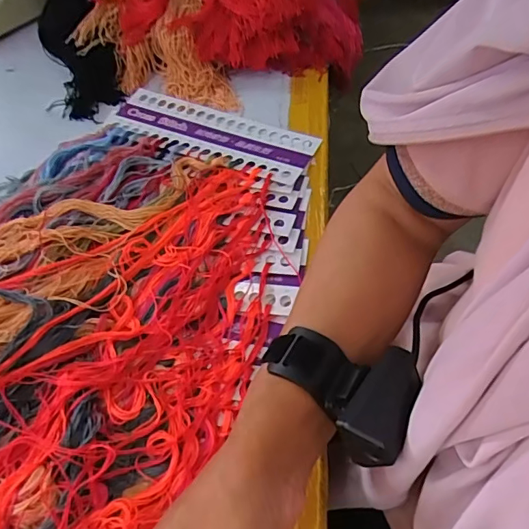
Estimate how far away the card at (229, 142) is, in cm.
52.9
